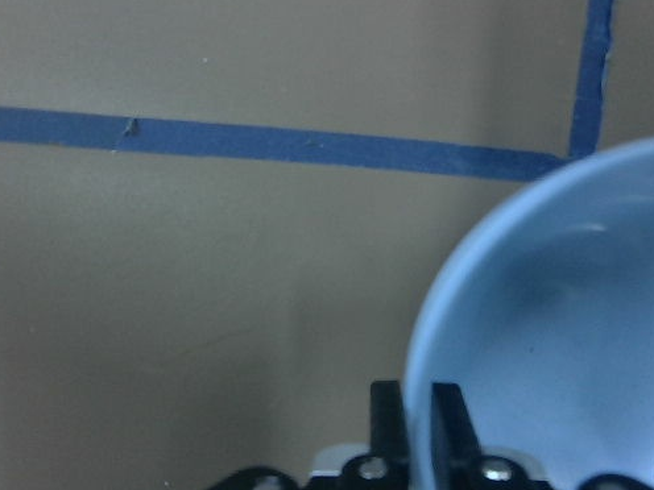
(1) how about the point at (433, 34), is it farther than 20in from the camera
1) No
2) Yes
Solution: 1
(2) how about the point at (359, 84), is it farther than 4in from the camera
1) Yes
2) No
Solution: 1
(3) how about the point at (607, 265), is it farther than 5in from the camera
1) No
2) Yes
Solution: 2
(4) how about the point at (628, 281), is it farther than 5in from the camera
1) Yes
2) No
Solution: 1
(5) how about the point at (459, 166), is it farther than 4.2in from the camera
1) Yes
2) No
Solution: 1
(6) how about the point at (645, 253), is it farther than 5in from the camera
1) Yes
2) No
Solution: 1
